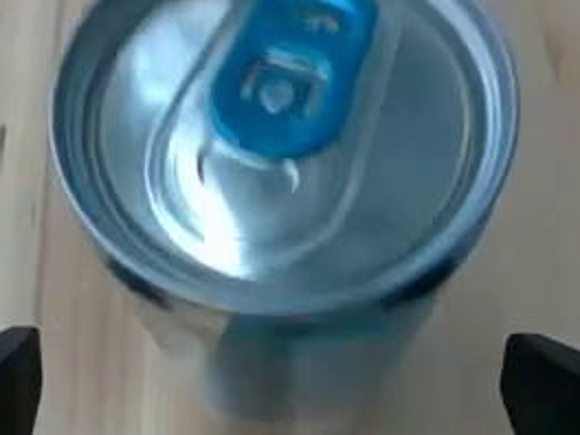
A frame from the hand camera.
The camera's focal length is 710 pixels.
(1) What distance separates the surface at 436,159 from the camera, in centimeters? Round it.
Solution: 8 centimeters.
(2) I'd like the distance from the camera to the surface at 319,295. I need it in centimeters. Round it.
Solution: 8 centimeters.
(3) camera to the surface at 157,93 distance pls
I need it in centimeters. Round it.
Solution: 9 centimeters.
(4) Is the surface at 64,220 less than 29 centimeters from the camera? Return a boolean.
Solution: True
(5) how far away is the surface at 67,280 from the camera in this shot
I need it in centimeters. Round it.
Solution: 21 centimeters.
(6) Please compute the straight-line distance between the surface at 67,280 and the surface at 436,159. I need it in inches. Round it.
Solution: 6 inches.
